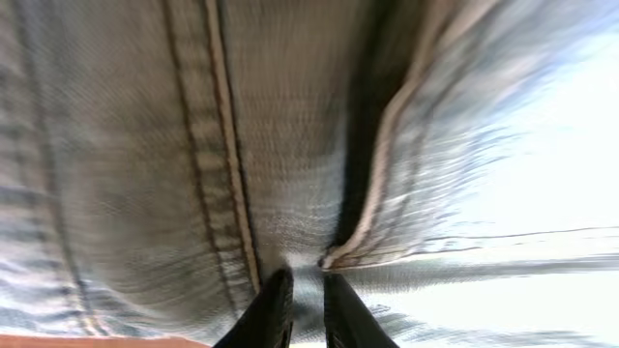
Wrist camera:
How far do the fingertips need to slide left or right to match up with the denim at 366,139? 16 mm to the right.
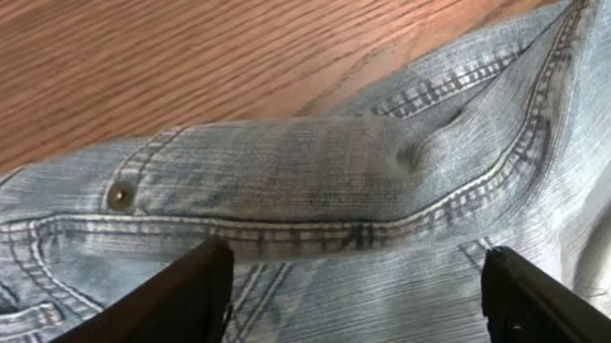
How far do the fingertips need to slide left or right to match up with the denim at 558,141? 89 mm to the right.
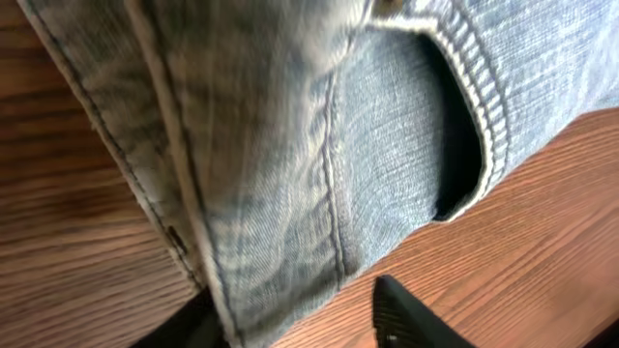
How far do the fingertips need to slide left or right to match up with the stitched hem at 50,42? 70 mm to the left.
